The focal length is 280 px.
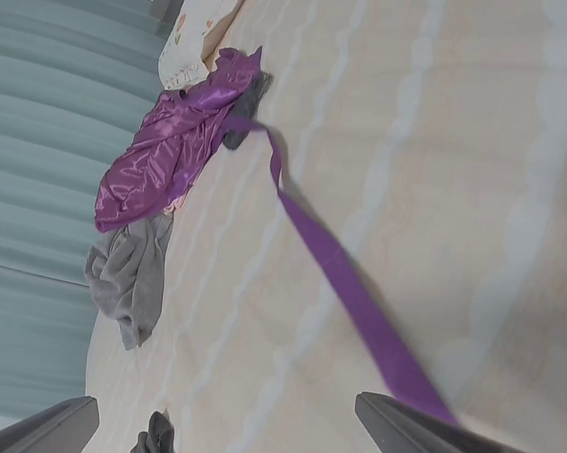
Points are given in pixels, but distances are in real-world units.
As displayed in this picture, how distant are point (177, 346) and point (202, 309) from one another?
2.72 inches

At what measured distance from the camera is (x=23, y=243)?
1.190 meters

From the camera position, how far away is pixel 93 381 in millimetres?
837

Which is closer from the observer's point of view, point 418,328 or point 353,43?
point 418,328

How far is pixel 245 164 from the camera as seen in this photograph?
28.2 centimetres

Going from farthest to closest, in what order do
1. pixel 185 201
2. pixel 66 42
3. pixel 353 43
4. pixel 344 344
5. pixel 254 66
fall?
pixel 66 42 → pixel 185 201 → pixel 254 66 → pixel 353 43 → pixel 344 344

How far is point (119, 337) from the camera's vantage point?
22.88 inches

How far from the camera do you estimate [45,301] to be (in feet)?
4.440

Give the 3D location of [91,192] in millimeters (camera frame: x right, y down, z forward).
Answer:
(-1045, -216, 1334)

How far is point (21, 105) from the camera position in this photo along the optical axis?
991 mm

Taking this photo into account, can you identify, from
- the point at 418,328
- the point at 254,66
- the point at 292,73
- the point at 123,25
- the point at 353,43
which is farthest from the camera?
the point at 123,25

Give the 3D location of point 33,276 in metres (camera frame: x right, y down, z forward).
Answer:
(-1.513, 0.270, 1.270)

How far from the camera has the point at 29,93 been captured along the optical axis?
0.998m

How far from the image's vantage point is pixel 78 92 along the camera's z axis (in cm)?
114.5

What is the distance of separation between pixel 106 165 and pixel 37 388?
1.915m

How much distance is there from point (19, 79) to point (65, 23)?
14.50 inches

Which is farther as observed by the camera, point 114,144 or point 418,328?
point 114,144

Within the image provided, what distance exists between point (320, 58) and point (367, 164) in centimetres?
12.8

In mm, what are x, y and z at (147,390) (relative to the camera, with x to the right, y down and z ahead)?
(-184, 230, 321)

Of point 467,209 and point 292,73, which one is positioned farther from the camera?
point 292,73

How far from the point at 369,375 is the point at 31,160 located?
1728 millimetres

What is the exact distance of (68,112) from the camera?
3.759ft

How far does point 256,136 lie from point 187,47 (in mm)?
471
